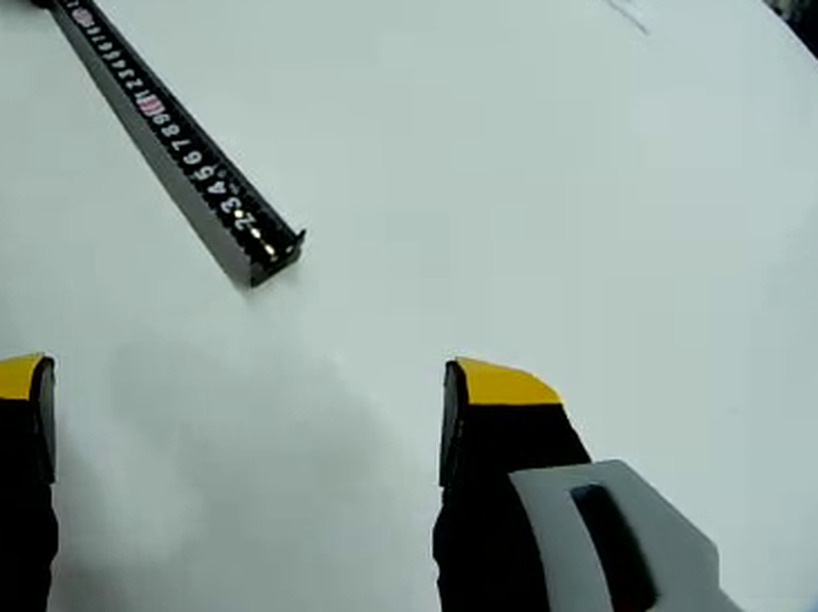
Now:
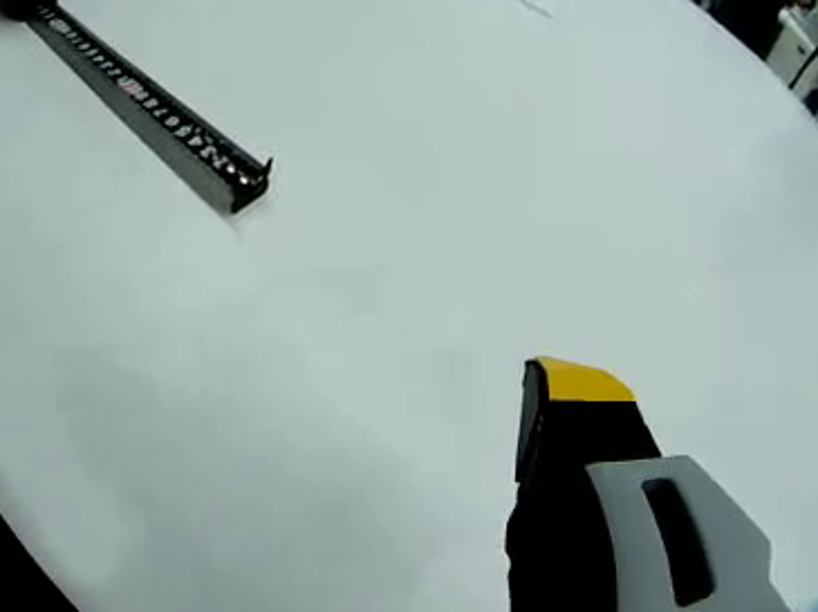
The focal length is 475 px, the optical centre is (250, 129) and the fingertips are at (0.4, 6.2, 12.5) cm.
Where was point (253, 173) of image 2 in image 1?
[281, 241]
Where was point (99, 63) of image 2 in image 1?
[119, 71]
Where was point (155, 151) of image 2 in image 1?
[171, 194]
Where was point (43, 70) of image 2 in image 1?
[61, 70]
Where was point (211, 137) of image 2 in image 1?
[237, 186]
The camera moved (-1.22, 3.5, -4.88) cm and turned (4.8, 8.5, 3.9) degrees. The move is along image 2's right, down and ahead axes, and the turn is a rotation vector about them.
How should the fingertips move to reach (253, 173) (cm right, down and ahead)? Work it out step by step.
Match in image 1: (281, 241)
Lens distortion: small
With the camera's turn undone = (281, 241) rotated by (-4.8, -8.5, -3.9) degrees = (219, 284)
Disparity in y = 284 - 173 = 111 px
Pixels from centre = 284 - 129 = 155 px
Depth = (focal length * move down - pixels from centre * move ahead) / disparity = (475 * 3.5 - 155 * (-4.88)) / 111 = (1662.5 - (-756.4)) / 111 = 2418.9 / 111 = 21.8 cm
Right of the camera = (x - centre x) * depth / focal length = (253 - 250) * 21.8 / 475 = 0.1 cm
Down from the camera = (y - centre y) * depth / focal length = (173 - 129) * 21.8 / 475 = 2.0 cm
Offset = (right, down, depth) - fingertips = (0.1, 2.0, 21.8) - (0.4, 6.2, 12.5) = (-0.3, -4.2, 9.3) cm
Between the fingers? no
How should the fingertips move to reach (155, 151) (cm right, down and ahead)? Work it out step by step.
Match in image 1: (171, 194)
Lens distortion: small
With the camera's turn undone = (171, 194) rotated by (-4.8, -8.5, -3.9) degrees = (101, 246)
Disparity in y = 246 - 151 = 95 px
Pixels from centre = 246 - 129 = 117 px
Depth = (focal length * move down - pixels from centre * move ahead) / disparity = (475 * 3.5 - 117 * (-4.88)) / 95 = (1662.5 - (-570.96)) / 95 = 2233.46 / 95 = 23.5 cm
Right of the camera = (x - centre x) * depth / focal length = (155 - 250) * 23.5 / 475 = -4.7 cm
Down from the camera = (y - centre y) * depth / focal length = (151 - 129) * 23.5 / 475 = 1.1 cm
Offset = (right, down, depth) - fingertips = (-4.7, 1.1, 23.5) - (0.4, 6.2, 12.5) = (-5.1, -5.1, 11.0) cm
Between the fingers? no
